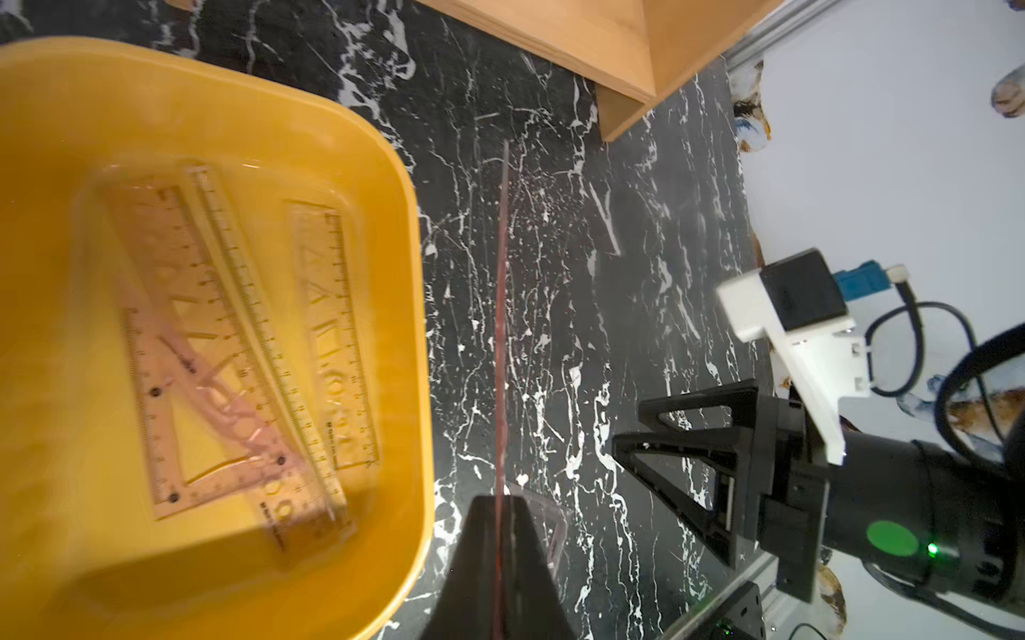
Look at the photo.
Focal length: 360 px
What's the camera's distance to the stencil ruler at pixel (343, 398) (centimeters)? about 22.3 cm
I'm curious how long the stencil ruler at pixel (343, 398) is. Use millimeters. about 156 mm
